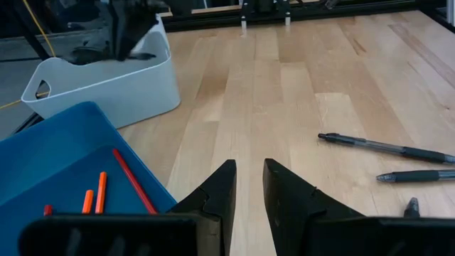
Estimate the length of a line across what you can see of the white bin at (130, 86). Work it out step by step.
True size ≈ 17.9 cm
Edge pixels: (34, 110), (171, 62)
Apparent size = √((171 − 34)² + (110 − 62)²) = 145 px
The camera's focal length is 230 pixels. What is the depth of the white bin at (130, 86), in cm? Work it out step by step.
Depth = focal length × true size ÷ apparent size = 230 × 17.9 ÷ 145 = 28.4 cm
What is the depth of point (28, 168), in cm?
27.6
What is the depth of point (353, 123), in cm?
29.7
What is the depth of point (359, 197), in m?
0.225
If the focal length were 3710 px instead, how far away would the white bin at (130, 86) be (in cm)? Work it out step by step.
Depth = focal length × true size ÷ apparent size = 3710 × 17.9 ÷ 145 = 458.0 cm
